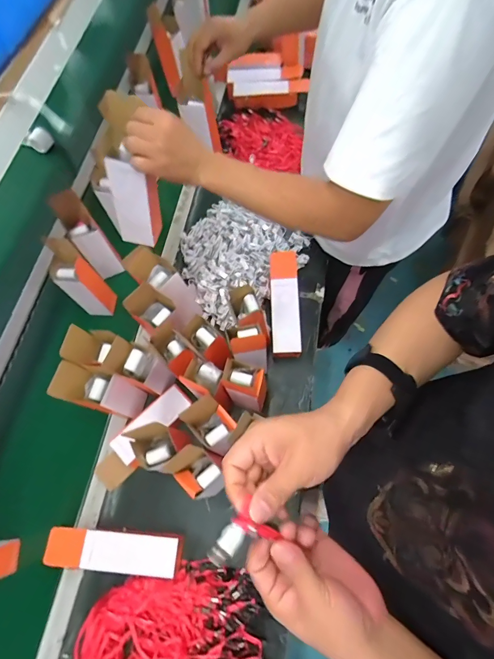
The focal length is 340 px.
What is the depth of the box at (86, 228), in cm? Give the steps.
Opposite edges: (56, 193), (114, 276)
Real span ≈ 24.5 cm
Span in pixels = √((114 − 56)² + (276 − 193)²) = 101 px
Depth = focal length × real span ÷ span in pixels = 340 × 24.5 ÷ 101 = 82.5 cm
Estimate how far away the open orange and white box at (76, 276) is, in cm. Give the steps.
Opposite edges: (45, 238), (112, 315)
Real span ≈ 23.5 cm
Span in pixels = √((112 − 45)² + (315 − 238)²) = 102 px
Depth = focal length × real span ÷ span in pixels = 340 × 23.5 ÷ 102 = 78.3 cm
